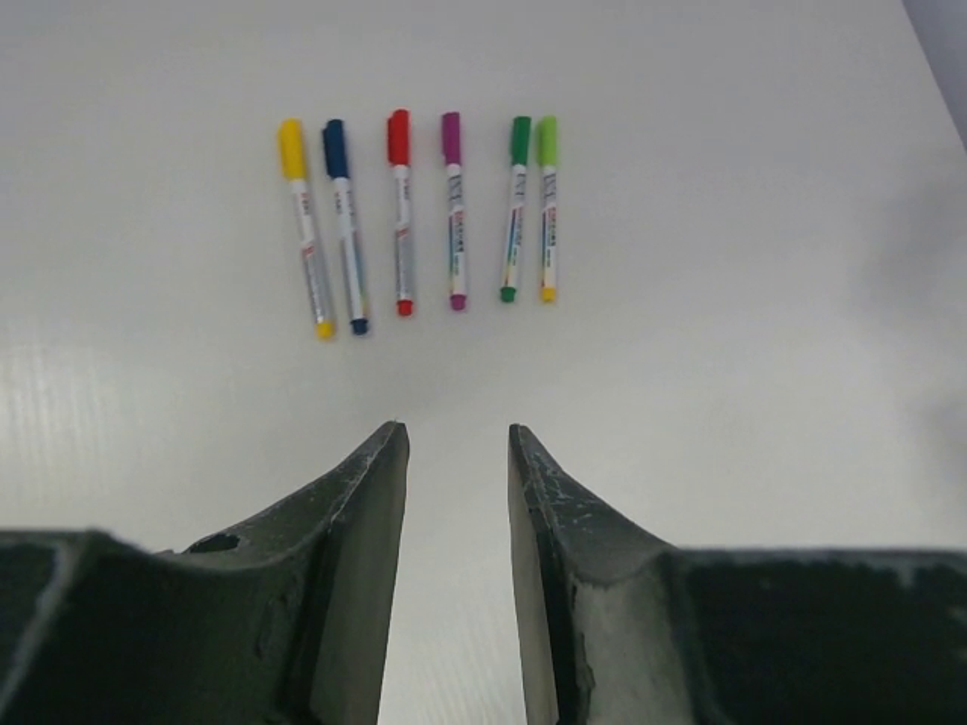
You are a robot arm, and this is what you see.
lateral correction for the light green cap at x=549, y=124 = Right
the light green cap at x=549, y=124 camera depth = 42.4 cm
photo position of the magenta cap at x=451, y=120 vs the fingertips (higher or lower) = Higher
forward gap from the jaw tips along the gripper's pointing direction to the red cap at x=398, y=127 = 28.5 cm
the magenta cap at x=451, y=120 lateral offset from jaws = 2.6 cm left
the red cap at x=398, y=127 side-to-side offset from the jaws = 6.0 cm left
